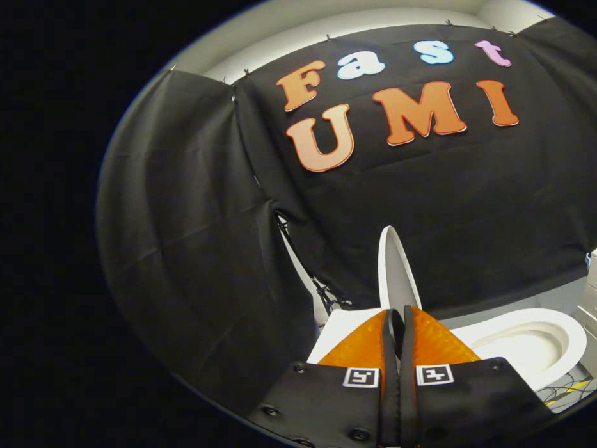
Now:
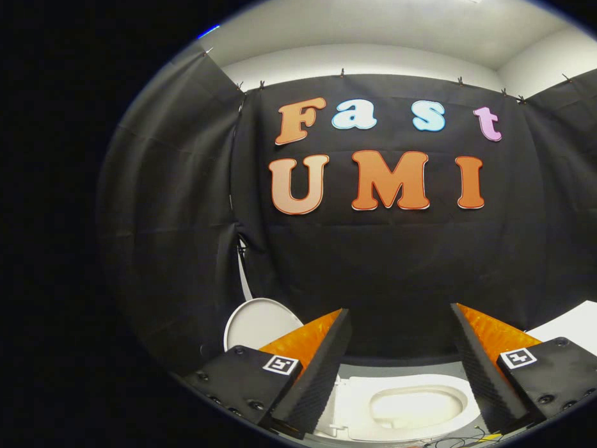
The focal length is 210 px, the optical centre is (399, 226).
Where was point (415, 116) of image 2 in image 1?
[421, 53]
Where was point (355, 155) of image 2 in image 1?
[375, 96]
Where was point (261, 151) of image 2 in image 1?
[272, 125]
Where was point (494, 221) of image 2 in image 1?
[533, 135]
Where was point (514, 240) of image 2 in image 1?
[557, 157]
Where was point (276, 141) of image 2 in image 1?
[285, 109]
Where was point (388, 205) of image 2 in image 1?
[425, 134]
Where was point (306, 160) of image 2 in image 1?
[325, 114]
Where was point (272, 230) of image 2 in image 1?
[309, 194]
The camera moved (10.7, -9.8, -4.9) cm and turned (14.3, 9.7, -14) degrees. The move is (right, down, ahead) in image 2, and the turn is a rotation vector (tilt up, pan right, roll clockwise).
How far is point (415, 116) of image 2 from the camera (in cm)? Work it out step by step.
Match in image 1: (421, 53)
Lens distortion: too large to triangulate
Estimated depth ~ 105.0 cm
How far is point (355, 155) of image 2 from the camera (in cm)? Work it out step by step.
Match in image 1: (375, 96)
Lens distortion: too large to triangulate
Estimated depth ~ 99.5 cm
